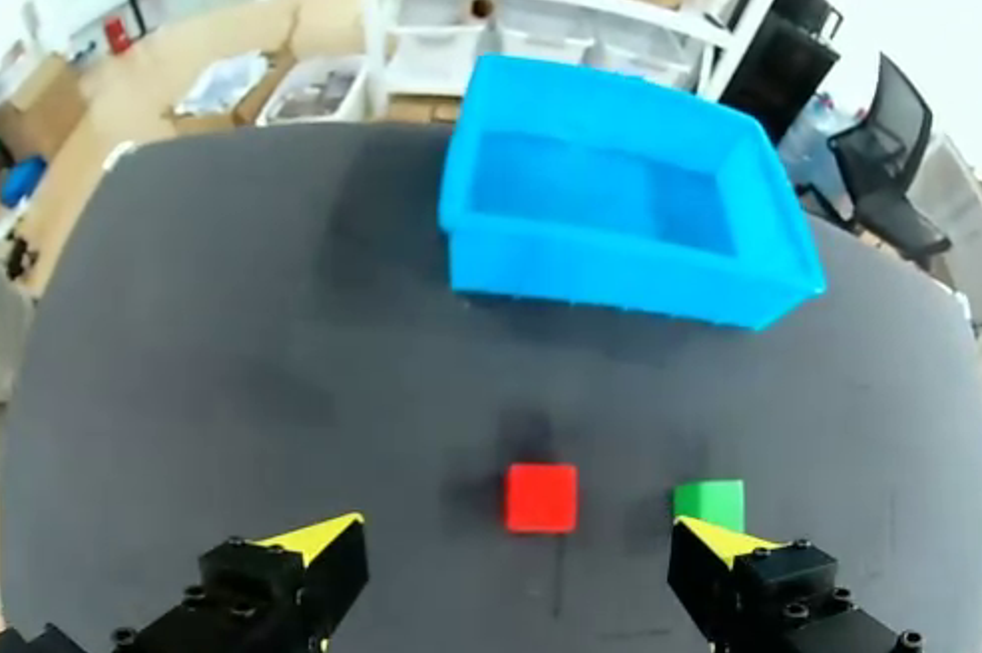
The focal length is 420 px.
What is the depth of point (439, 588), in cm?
18.9
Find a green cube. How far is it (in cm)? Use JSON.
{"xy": [714, 502], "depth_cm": 19.6}
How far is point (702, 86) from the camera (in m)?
1.094
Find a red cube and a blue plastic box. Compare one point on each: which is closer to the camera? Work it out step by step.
Red cube: at (536, 488), depth ≈ 18.7 cm
Blue plastic box: at (600, 188), depth ≈ 29.1 cm
Comparison: 18.7 < 29.1
Closer: red cube
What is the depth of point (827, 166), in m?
1.300
